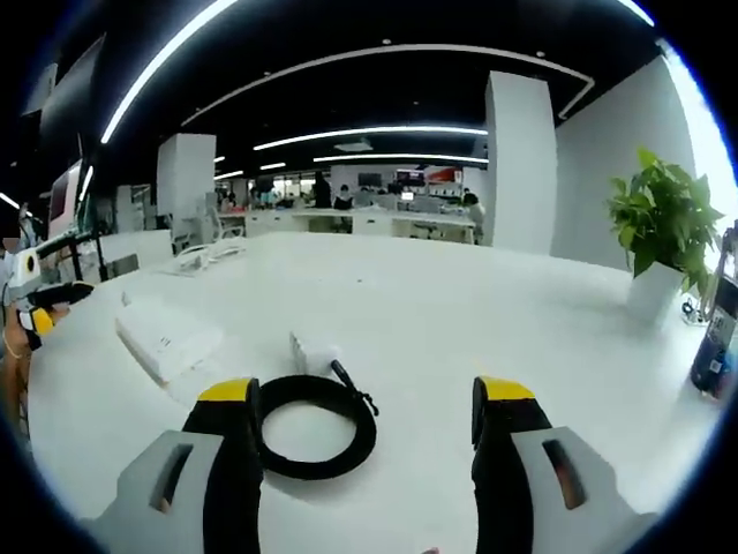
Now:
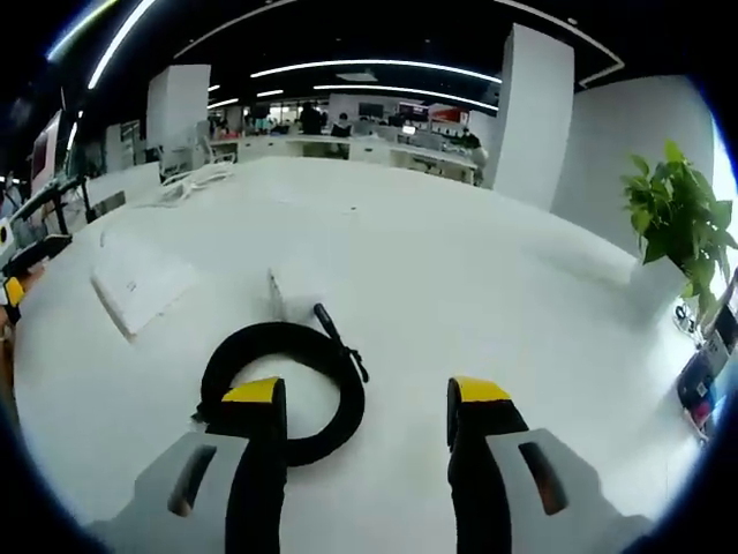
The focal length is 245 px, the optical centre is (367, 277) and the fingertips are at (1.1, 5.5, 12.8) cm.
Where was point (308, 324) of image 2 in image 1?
[326, 376]
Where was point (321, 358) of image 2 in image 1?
[337, 402]
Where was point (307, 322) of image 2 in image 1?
[325, 374]
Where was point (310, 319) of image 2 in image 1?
[328, 372]
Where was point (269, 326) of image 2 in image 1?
[292, 378]
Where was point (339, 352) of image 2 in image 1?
[353, 396]
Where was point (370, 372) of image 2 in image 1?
[380, 408]
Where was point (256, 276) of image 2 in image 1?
[279, 339]
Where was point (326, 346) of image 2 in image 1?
[342, 392]
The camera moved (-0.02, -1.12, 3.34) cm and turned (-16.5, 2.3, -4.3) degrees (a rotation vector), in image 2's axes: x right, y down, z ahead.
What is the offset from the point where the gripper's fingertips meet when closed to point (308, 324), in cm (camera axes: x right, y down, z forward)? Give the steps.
Same point in image 1: (326, 376)
Lens distortion: too large to triangulate
Depth by eye ≈ 17.7 cm
Right of the camera ≈ -4.4 cm
Down from the camera ≈ 3.5 cm
From the fingertips = (right, down, depth) - fingertips = (-4.4, 3.5, 17.7) - (1.1, 5.5, 12.8) = (-5.5, -2.0, 4.9) cm
Between the fingers? no
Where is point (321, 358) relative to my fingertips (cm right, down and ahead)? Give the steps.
Same point in image 1: (337, 402)
Lens distortion: too large to triangulate
Depth by eye ≈ 14.9 cm
Right of the camera ≈ -3.0 cm
Down from the camera ≈ 5.2 cm
From the fingertips = (right, down, depth) - fingertips = (-3.0, 5.2, 14.9) - (1.1, 5.5, 12.8) = (-4.1, -0.3, 2.1) cm
Between the fingers? no
